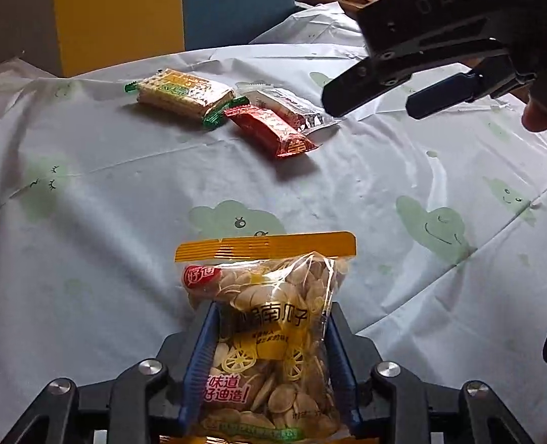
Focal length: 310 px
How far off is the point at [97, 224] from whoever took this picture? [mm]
Close to 159 millimeters.

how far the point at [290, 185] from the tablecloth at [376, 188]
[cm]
roughly 6.1 centimeters

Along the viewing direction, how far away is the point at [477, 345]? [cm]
About 12.7 centimeters.

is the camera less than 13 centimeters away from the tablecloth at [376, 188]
no

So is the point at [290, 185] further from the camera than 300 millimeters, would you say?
no

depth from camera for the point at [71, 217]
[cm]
The camera is 15.9 centimeters from the point at [71, 217].

